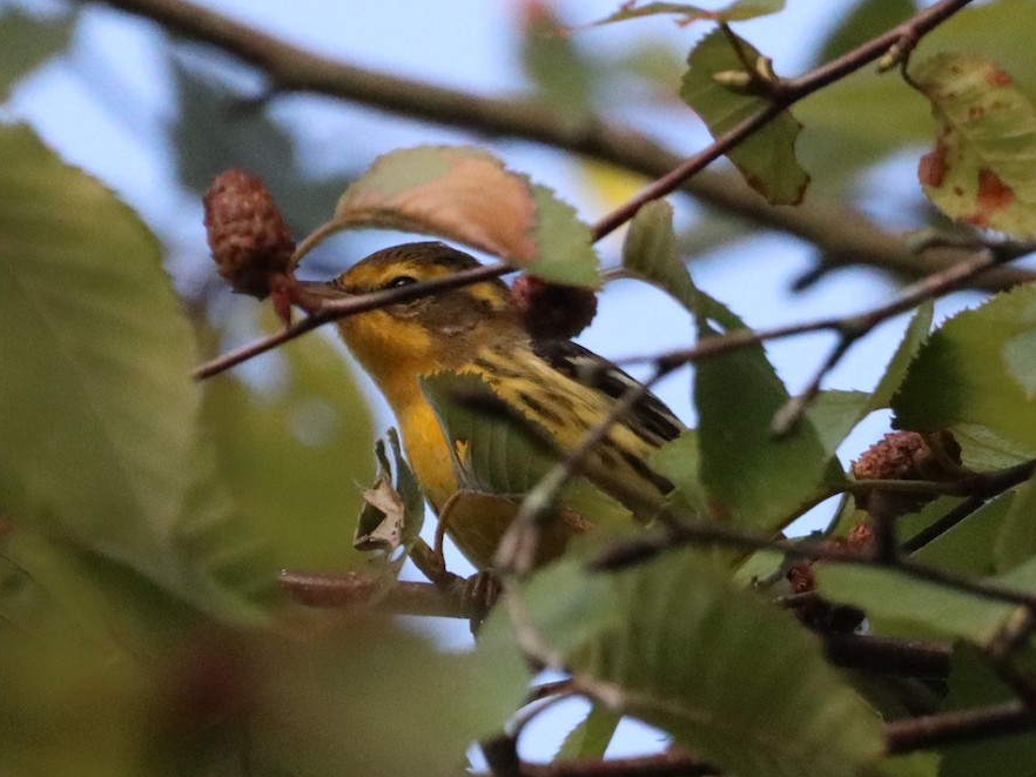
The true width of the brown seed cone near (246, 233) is 1 cm.
